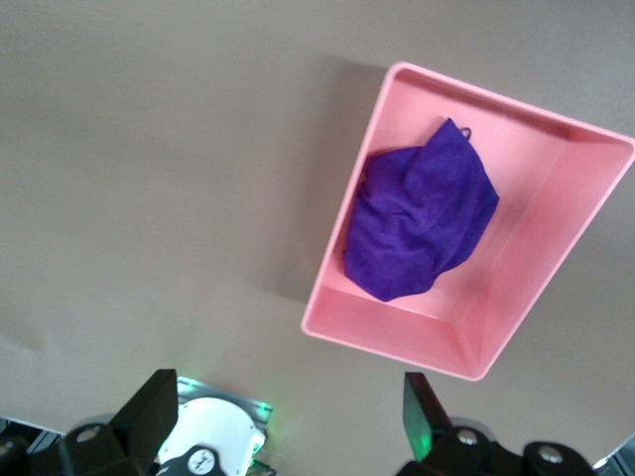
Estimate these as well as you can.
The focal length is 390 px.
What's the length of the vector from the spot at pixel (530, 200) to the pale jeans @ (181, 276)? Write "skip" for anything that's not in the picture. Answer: skip
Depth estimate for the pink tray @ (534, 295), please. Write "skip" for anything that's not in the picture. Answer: 43.1cm
